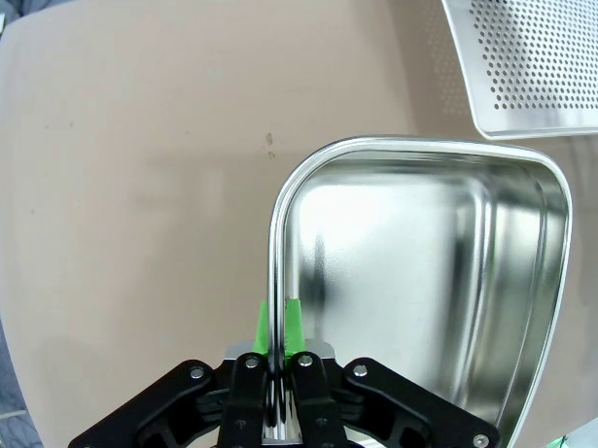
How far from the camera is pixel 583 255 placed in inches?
12.98

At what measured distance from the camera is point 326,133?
299 millimetres

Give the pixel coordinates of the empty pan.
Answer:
[427,283]

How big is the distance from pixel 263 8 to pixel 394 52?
0.129 meters

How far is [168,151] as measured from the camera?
29.0 cm

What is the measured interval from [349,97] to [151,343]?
0.956 ft

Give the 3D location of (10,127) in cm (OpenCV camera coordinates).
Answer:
(-30.3, -10.2, 27.3)

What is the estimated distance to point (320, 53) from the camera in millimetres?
292

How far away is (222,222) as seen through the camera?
299 millimetres

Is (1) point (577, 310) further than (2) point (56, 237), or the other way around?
(1) point (577, 310)

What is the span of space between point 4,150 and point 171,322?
258 mm

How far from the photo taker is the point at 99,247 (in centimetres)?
29.2

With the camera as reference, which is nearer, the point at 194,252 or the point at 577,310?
the point at 194,252

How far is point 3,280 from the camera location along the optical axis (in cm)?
28.6

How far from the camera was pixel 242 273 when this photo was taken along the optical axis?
0.997ft

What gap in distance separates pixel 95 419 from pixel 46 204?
0.239m

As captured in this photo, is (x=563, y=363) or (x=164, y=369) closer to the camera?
(x=164, y=369)

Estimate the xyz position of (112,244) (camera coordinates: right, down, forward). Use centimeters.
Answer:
(-17.1, 1.8, 29.3)
